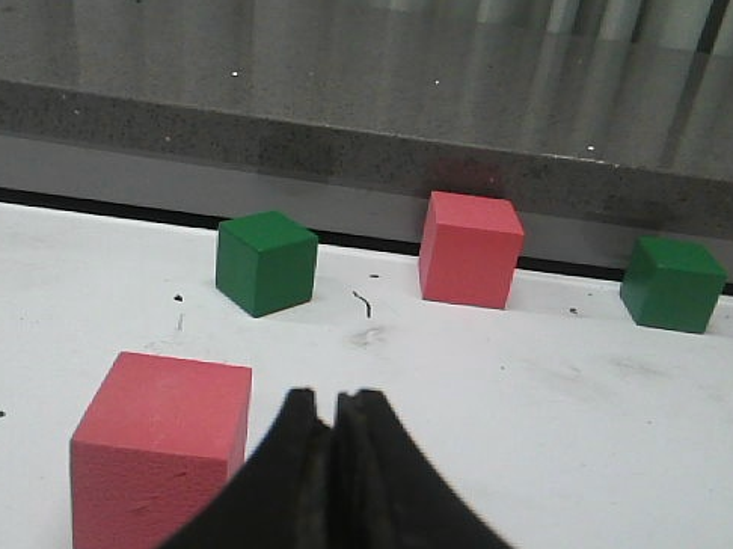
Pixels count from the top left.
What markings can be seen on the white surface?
It has scattered dark specks, faint smudges and a short, curved dark mark.
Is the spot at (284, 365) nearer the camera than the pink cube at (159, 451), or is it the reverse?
the pink cube at (159, 451)
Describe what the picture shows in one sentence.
Two pinkish-red blocks and two green blocks sit on a white surface in front of a dark, speckled ledge, with dark gripper jaws at the bottom of the view.
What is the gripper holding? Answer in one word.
Nothing
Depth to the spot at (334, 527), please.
105 mm
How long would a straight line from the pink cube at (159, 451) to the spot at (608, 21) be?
1038 mm
